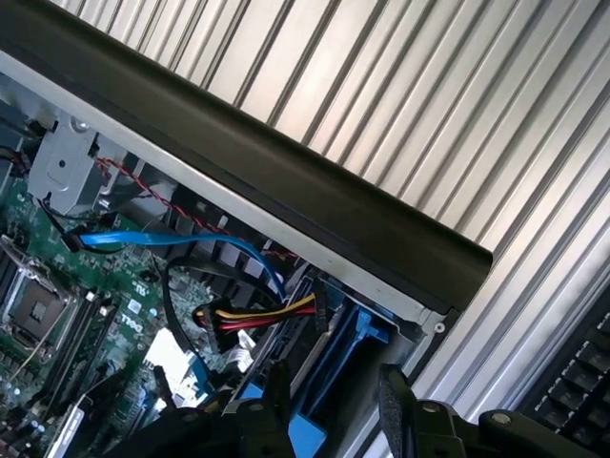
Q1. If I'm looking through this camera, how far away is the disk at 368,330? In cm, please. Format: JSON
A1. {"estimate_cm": 23.0}

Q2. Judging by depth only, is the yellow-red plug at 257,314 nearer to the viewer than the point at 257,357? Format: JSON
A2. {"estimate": true}

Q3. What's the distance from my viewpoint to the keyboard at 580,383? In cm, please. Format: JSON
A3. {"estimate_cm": 29.5}

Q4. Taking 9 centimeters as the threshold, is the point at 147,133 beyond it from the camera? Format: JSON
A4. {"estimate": true}

